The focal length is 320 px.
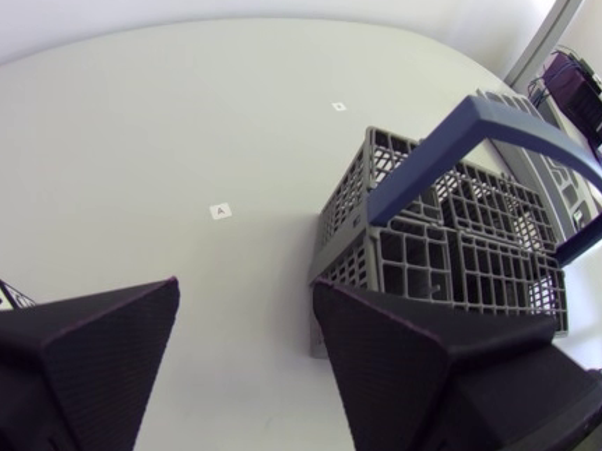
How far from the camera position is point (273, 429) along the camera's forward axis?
212 mm

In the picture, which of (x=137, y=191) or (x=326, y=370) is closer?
(x=326, y=370)

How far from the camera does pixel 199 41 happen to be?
0.410 meters

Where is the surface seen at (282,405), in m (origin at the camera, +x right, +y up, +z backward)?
(-0.009, -0.144, -0.224)

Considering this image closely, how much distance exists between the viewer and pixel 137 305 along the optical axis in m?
0.069

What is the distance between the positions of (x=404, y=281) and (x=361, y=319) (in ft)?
0.356

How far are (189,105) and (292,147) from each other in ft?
0.438

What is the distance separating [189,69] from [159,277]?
0.290 meters

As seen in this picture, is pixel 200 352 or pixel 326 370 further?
pixel 326 370

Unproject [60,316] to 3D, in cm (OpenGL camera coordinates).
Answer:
(-4.6, -1.9, -4.7)

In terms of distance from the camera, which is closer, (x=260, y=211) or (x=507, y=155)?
(x=260, y=211)

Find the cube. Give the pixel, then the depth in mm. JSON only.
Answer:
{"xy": [2, 299], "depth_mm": 135}

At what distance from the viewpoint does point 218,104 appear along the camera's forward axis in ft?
1.157

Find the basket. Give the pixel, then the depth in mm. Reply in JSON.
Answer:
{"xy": [456, 245], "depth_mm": 197}

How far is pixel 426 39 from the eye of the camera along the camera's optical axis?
0.691m

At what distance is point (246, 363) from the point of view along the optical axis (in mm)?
232

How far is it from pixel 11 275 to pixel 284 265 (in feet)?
0.832

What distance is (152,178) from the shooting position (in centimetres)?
28.1

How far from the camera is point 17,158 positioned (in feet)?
0.781
